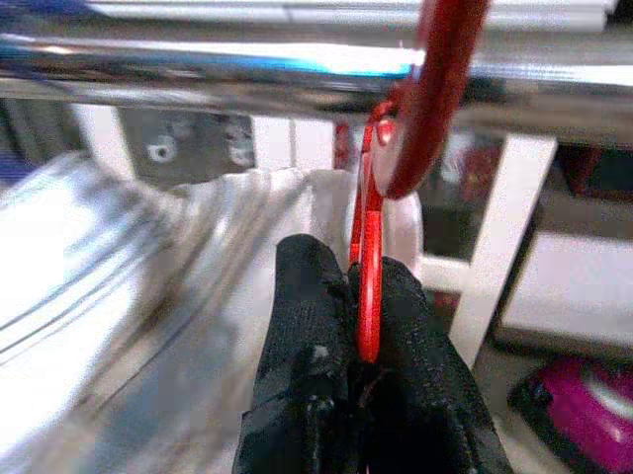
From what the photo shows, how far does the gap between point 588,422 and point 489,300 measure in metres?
0.349

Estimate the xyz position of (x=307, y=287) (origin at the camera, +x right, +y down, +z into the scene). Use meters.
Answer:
(-0.002, 0.010, 0.071)

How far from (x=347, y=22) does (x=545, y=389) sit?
3.239ft

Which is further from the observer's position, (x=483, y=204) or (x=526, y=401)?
(x=526, y=401)

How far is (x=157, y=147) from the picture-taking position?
0.787 m

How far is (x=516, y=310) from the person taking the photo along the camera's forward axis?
2.445 feet

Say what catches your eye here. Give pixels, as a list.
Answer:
- rail (246, 60)
- red hanger (367, 267)

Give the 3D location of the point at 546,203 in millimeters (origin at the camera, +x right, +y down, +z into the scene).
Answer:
(361, -44, 630)

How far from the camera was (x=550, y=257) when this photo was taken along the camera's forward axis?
26.30 inches

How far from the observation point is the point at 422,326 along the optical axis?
0.217 feet

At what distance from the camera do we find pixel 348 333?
0.064 meters

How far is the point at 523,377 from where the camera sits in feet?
2.984

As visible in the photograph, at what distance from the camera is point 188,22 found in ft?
0.357

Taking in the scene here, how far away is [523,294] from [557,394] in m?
0.290

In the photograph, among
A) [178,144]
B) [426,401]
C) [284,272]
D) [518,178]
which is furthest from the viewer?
[178,144]

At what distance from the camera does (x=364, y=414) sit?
0.190ft

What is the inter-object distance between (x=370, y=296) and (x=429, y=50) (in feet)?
0.122
